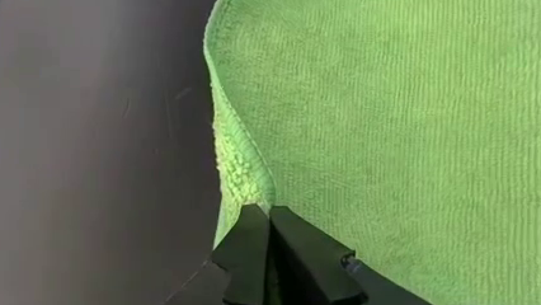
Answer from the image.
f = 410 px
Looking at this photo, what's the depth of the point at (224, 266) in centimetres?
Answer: 7.0 cm
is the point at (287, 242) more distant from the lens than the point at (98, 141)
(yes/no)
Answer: no
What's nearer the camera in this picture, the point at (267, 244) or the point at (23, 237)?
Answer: the point at (267, 244)
